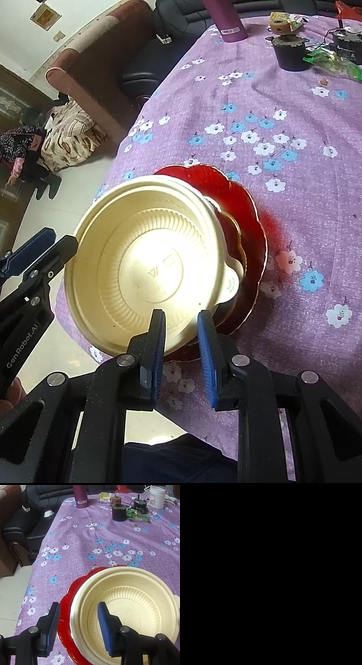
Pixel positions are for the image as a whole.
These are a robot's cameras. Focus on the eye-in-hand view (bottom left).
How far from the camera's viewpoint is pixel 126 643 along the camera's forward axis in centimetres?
6.9

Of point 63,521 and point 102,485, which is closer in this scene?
point 63,521

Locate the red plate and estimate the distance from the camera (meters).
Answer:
(67,604), 0.217 meters

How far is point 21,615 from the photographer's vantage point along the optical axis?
24.6cm

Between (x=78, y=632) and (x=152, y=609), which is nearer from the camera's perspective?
(x=78, y=632)

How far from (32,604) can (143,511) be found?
54.8 cm

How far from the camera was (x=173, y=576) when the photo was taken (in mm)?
283

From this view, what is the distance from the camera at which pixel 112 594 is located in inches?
7.26

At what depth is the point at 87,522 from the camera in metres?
0.46

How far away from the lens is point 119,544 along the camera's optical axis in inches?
14.59

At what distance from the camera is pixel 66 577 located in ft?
0.98

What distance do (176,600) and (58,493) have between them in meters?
1.59

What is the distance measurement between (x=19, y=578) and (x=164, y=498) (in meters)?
1.57

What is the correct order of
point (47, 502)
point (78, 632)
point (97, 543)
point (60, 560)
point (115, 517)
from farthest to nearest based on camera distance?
point (47, 502), point (115, 517), point (97, 543), point (60, 560), point (78, 632)

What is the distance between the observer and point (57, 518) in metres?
0.50

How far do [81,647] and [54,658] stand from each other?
0.376ft

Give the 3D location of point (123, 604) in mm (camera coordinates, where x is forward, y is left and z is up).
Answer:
(181, -51, -44)

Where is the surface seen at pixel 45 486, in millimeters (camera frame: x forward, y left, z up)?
(1184, 526, 1086)

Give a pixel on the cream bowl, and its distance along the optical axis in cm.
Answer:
(127, 608), 17.7 cm
